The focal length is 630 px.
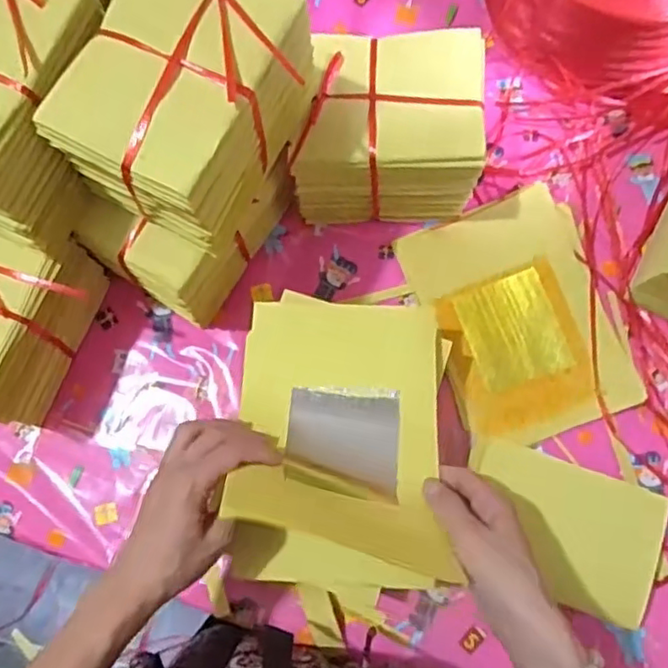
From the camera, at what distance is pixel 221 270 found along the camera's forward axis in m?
0.567

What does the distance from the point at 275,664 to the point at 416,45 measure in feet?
1.605

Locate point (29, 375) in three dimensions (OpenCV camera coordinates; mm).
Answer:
(-265, 36, 544)

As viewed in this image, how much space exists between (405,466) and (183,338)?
267 millimetres

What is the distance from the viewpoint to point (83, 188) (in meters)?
0.494

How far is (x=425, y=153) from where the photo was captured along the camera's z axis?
512mm

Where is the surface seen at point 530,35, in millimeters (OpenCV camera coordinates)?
(210, -320, 671)

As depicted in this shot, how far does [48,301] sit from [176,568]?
24.8 cm

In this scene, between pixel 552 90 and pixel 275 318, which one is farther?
pixel 552 90

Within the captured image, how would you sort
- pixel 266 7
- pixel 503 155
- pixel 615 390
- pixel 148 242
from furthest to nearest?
pixel 503 155 > pixel 615 390 > pixel 148 242 > pixel 266 7

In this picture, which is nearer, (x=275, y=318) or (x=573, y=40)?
(x=275, y=318)

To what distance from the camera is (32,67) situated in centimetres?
39.6

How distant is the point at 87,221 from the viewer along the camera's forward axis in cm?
50.9

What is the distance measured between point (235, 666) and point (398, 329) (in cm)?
29.8

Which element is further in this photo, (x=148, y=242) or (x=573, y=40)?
(x=573, y=40)

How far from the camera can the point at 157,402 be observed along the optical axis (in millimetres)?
617

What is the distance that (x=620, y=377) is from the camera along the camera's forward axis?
1.950 ft

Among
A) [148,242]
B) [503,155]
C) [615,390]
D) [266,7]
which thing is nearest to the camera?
[266,7]

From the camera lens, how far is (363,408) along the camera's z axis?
0.520 meters

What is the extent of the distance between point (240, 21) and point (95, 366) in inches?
14.37

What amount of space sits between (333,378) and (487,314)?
0.588ft

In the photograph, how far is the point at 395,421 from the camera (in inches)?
20.08

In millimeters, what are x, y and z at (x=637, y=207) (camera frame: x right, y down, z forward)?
(311, -129, 641)
